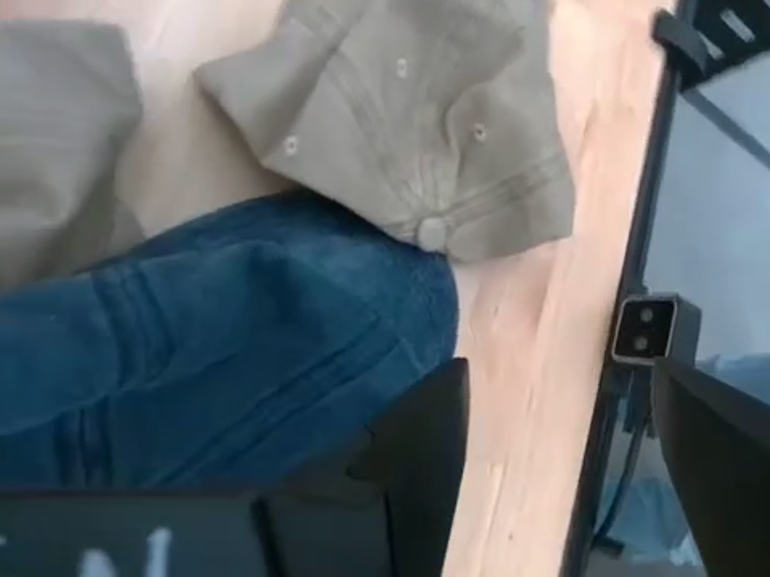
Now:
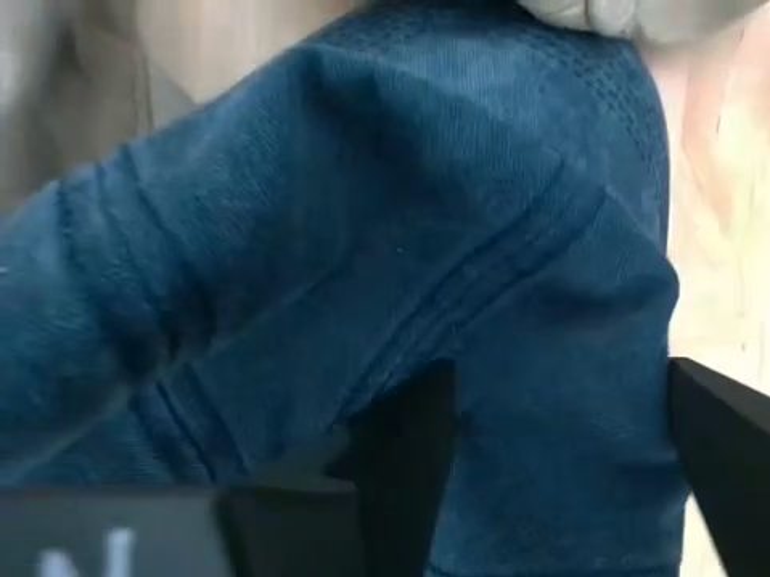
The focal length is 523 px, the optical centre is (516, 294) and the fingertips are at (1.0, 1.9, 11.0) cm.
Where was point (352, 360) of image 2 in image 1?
[213, 422]
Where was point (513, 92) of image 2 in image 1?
[359, 275]
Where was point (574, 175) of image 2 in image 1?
[385, 328]
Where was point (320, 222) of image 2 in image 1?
[236, 326]
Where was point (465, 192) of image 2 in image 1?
[319, 325]
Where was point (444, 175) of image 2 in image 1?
[309, 315]
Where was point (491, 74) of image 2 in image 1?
[349, 262]
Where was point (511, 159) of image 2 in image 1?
[349, 313]
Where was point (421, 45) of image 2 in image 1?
[310, 234]
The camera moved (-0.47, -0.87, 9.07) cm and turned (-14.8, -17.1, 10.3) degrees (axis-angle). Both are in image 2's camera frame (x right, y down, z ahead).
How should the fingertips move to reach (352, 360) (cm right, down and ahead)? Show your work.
In image 1: (213, 422)
Lens distortion: small
Without the rotation = (213, 422) rotated by (14.8, 17.1, -10.3) degrees = (414, 310)
Shift in x = 414 − 352 = 62 px
Pixels from centre = 414 − 516 = -102 px
Depth = (focal length × move right − pixels from centre × move ahead) ÷ shift = (523 × (-0.47) − (-102) × 9.07) ÷ 62 = (-245.81 − (-925.14)) ÷ 62 = 679.33 ÷ 62 = 11.0 cm
Right of the camera = (x − centre x) × depth ÷ focal length = (352 − 516) × 11.0 ÷ 523 = -3.4 cm
Down from the camera = (y − centre y) × depth ÷ focal length = (360 − 294) × 11.0 ÷ 523 = 1.4 cm
From the fingertips = (right, down, depth) − fingertips = (-3.4, 1.4, 11.0) − (1.0, 1.9, 11.0) = (-4.4, -0.5, 0.0) cm
Between the fingers? maybe
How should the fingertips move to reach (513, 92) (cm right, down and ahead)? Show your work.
In image 1: (359, 275)
Lens distortion: small
Without the rotation = (359, 275) rotated by (14.8, 17.1, -10.3) degrees = (504, 154)
Shift in y = 154 − 92 = 62 px
Pixels from centre = 154 − 294 = -140 px
Depth = (focal length × move down − pixels from centre × move ahead) ÷ shift = (523 × (-0.87) − (-140) × 9.07) ÷ 62 = (-455.01 − (-1269.8)) ÷ 62 = 814.79 ÷ 62 = 13.1 cm
Right of the camera = (x − centre x) × depth ÷ focal length = (513 − 516) × 13.1 ÷ 523 = -0.1 cm
Down from the camera = (y − centre y) × depth ÷ focal length = (92 − 294) × 13.1 ÷ 523 = -5.1 cm
From the fingertips = (right, down, depth) − fingertips = (-0.1, -5.1, 13.1) − (1.0, 1.9, 11.0) = (-1.1, -7.0, 2.1) cm
Between the fingers? no
